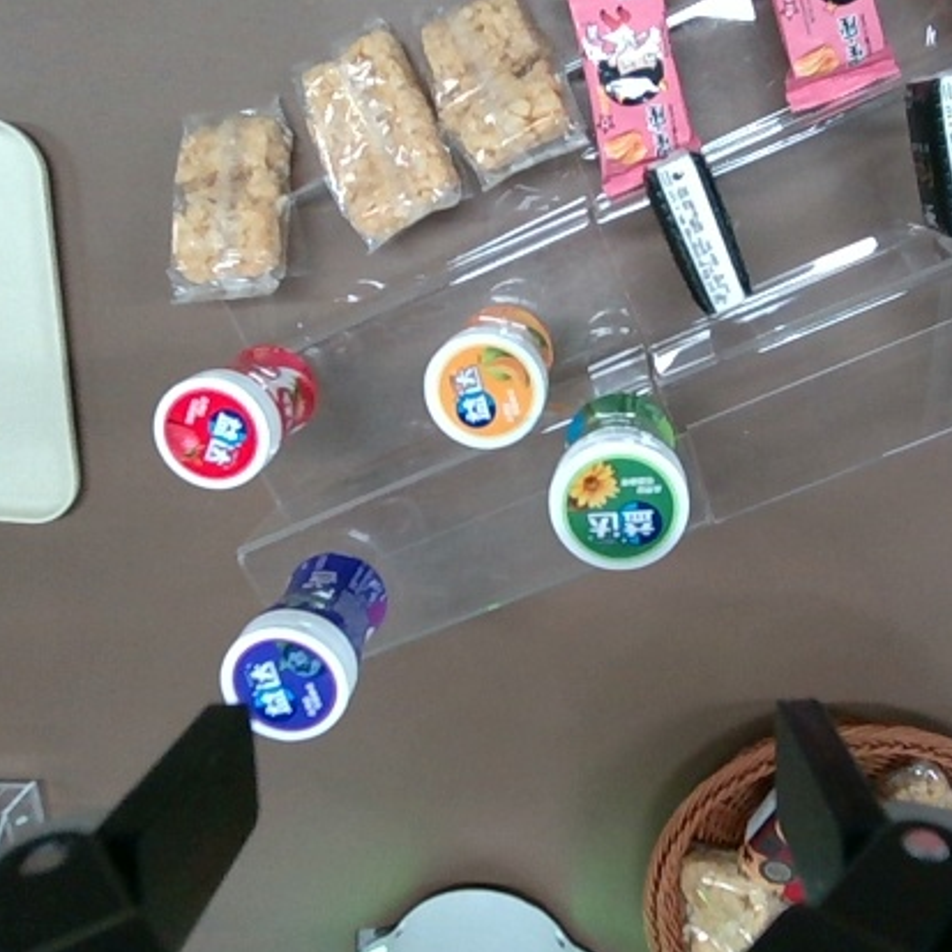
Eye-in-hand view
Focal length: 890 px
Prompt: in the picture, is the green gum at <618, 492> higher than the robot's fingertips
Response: Yes

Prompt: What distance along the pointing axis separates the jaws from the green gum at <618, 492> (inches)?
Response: Around 7.6 in

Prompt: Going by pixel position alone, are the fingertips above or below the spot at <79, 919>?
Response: Above

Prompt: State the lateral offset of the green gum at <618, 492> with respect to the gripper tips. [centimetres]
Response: 2.4 cm to the right

